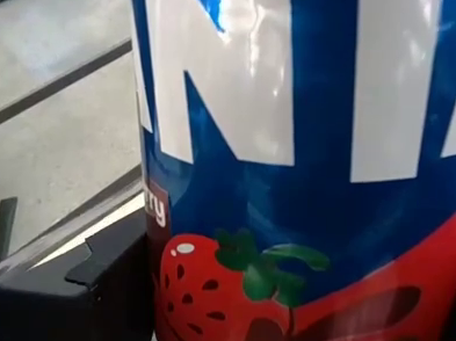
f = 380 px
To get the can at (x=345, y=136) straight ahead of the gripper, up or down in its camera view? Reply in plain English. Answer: Move up in the image.
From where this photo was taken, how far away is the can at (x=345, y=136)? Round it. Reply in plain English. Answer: Its depth is about 2in.
